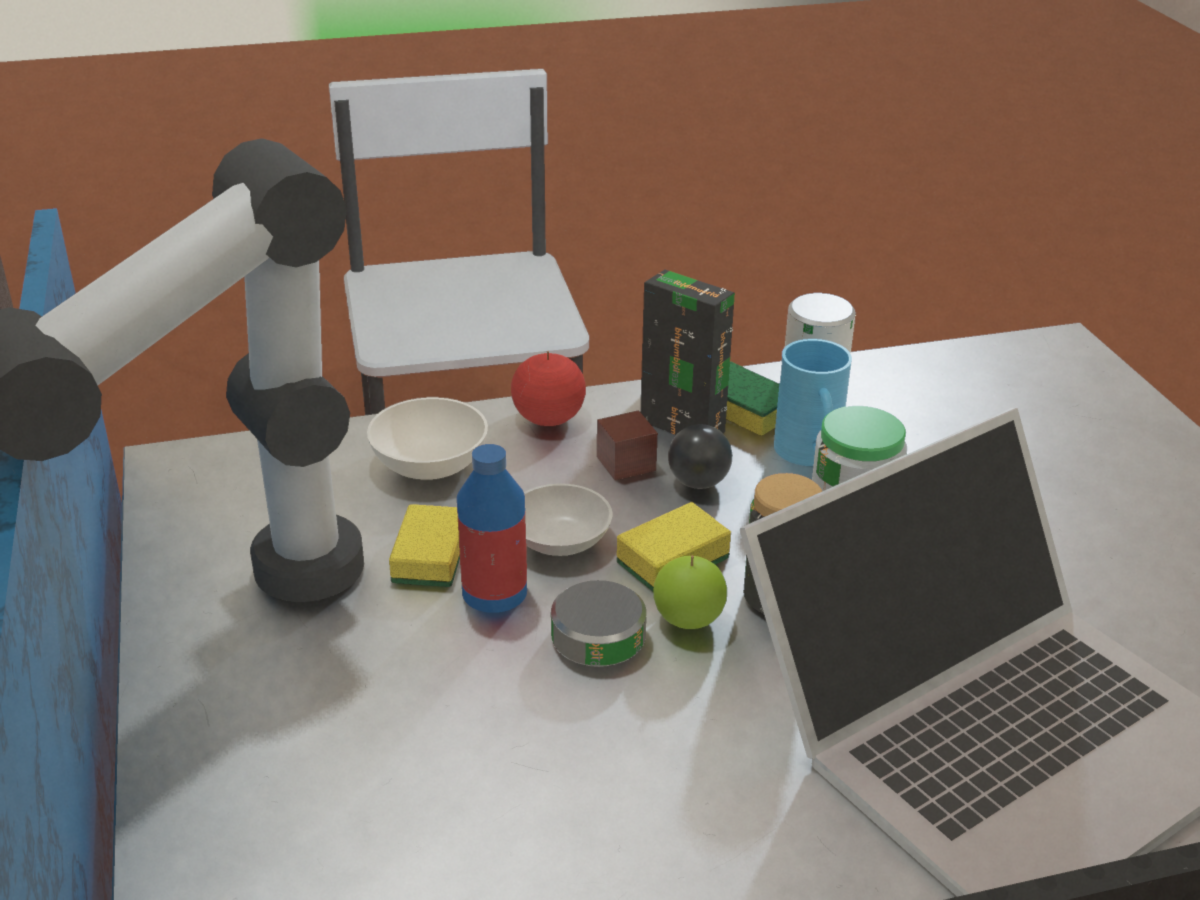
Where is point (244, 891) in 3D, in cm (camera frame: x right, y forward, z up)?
(-26.0, 102.8, -32.3)

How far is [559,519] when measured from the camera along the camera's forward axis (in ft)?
4.610

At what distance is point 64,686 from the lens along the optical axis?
1.042 meters

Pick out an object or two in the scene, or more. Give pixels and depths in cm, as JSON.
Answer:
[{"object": "bottle", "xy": [492, 534], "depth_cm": 124.2}, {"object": "cube", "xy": [626, 445], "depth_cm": 145.1}]

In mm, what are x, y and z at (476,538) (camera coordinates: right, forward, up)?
(-110, 1247, -79)

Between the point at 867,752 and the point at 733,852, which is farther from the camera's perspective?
the point at 867,752

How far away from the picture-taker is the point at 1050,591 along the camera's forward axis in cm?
126.9

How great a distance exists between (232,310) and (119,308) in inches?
109.74

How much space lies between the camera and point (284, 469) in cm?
124.0

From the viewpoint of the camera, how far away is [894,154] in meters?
4.665

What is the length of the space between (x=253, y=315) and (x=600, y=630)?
0.397m

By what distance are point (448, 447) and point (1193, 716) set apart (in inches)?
30.45

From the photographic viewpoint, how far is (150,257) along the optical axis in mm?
1040

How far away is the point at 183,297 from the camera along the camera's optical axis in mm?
1046

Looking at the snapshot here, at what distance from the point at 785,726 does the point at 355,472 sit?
0.553 m

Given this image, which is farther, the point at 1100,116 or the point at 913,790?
the point at 1100,116

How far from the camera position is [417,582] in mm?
1321

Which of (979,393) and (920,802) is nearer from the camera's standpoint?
(920,802)
